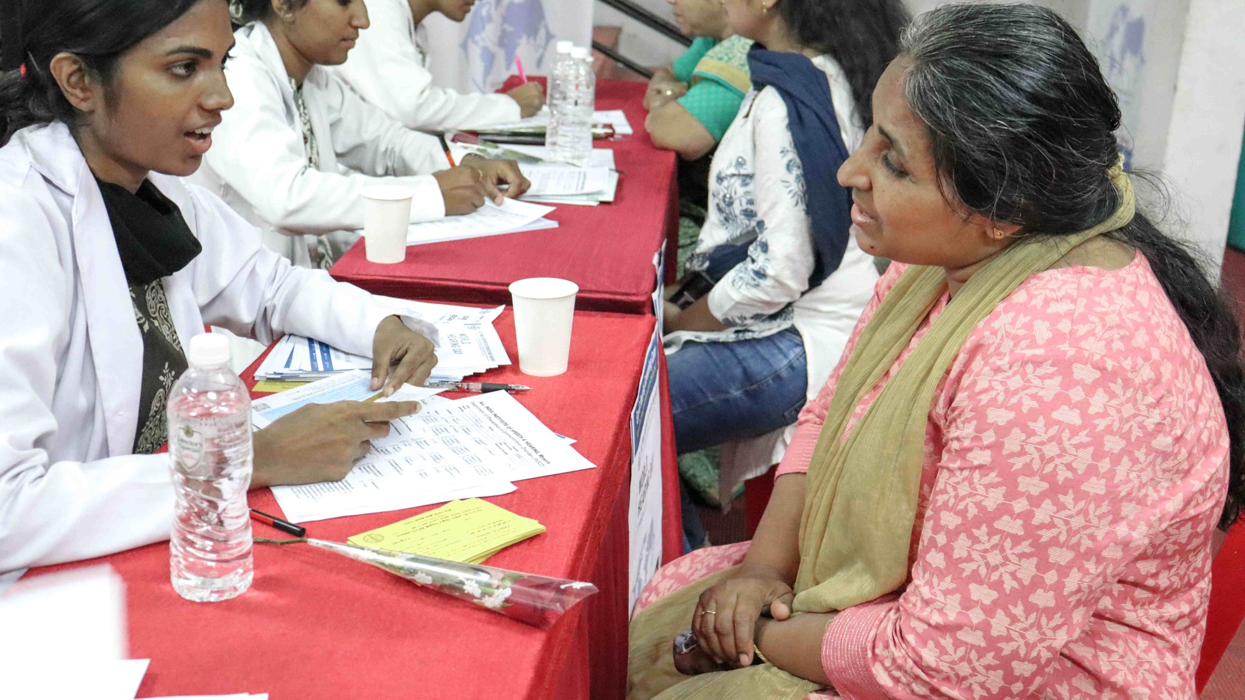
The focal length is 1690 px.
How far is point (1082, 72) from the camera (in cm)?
136.1
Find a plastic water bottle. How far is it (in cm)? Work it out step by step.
Pixel: (209, 476)
Opposite edges: (209, 334), (212, 599)
Apparent span = √((212 − 209)² + (599 − 334)²) = 265 px
Physical span ≈ 19.9 cm
Distance from the camera = focal length × physical span / apparent span = 1690 × 19.9 / 265 = 126.9 cm
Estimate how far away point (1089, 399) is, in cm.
128.5
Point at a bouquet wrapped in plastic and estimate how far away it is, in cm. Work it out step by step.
Pixel: (476, 583)
Opposite edges: (307, 541), (596, 591)
Apparent span = √((596 − 307)² + (591 − 541)²) = 293 px
Physical span ≈ 22.0 cm
Distance from the camera = focal length × physical span / apparent span = 1690 × 22.0 / 293 = 126.9 cm
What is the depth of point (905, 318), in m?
1.536
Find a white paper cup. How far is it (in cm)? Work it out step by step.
Pixel: (543, 322)
Opposite edges: (543, 277), (543, 374)
Apparent span = 374 − 277 = 97 px
Physical span ≈ 9.6 cm
Distance from the camera = focal length × physical span / apparent span = 1690 × 9.6 / 97 = 167.3 cm
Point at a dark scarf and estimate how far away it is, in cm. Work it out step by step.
Pixel: (811, 149)
Opposite edges: (785, 54), (836, 268)
Apparent span = √((836 − 785)² + (268 − 54)²) = 220 px
Physical span ≈ 27.9 cm
Distance from the camera = focal length × physical span / apparent span = 1690 × 27.9 / 220 = 214.3 cm
